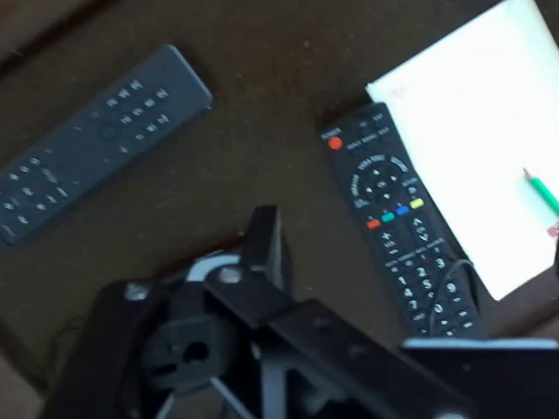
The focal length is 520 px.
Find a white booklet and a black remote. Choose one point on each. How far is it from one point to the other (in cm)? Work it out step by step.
White booklet: at (489, 111), depth: about 36.6 cm
Black remote: at (159, 95), depth: about 33.2 cm
Gap in the image plane: about 22.2 cm
Depth gap = 36.6 - 33.2 = 3.4 cm
Total distance = sqrt(gap in the image plane^2 + depth gap^2) = sqrt(22.2^2 + 3.4^2) = 22.5 cm
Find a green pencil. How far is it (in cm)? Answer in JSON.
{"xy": [533, 180], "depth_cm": 37.3}
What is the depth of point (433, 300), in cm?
37.0
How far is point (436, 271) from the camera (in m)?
0.368
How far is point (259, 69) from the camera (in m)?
0.357
